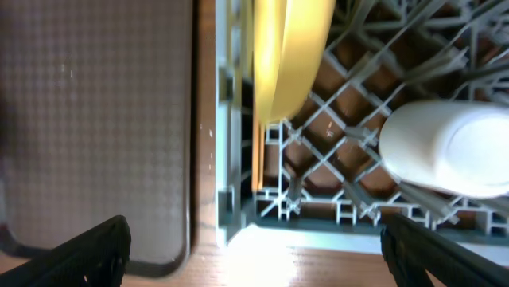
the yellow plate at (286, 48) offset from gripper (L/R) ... 1.5 cm right
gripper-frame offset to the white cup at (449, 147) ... 12.2 cm right, then 0.2 cm up, then 7.1 cm forward
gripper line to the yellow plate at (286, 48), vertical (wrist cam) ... 6.1 cm up
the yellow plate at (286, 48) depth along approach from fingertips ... 5.2 cm
